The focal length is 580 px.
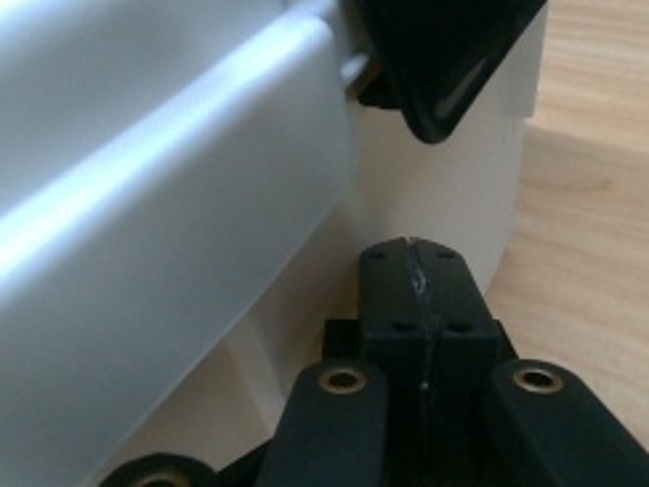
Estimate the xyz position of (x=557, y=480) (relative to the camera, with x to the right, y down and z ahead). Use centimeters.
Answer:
(2.3, 2.3, 5.5)

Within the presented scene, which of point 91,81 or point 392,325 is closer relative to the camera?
point 91,81

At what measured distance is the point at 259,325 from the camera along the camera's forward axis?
82mm

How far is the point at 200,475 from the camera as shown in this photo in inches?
2.37

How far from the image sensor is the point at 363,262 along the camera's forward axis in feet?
0.33

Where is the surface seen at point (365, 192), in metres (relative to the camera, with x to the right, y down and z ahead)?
(0.007, -0.008, 0.098)

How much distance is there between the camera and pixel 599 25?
310mm

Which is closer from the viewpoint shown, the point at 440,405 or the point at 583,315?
the point at 440,405

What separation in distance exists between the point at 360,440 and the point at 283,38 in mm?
46

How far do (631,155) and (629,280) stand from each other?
0.07 metres

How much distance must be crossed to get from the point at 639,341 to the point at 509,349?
11.1 centimetres

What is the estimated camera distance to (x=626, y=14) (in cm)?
31.3

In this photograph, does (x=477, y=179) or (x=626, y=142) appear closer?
(x=477, y=179)

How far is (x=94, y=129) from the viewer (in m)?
0.05

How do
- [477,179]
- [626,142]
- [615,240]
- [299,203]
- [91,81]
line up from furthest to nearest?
[626,142], [615,240], [477,179], [299,203], [91,81]

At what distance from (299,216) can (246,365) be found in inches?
0.96

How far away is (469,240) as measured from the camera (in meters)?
0.17

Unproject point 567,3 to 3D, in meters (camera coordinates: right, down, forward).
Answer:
(0.141, -0.138, 0.332)

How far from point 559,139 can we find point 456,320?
7.52 inches

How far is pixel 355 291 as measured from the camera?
111 mm

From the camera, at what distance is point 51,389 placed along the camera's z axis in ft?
0.17

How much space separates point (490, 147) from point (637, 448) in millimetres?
124

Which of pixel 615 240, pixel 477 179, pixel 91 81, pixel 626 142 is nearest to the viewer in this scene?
pixel 91 81
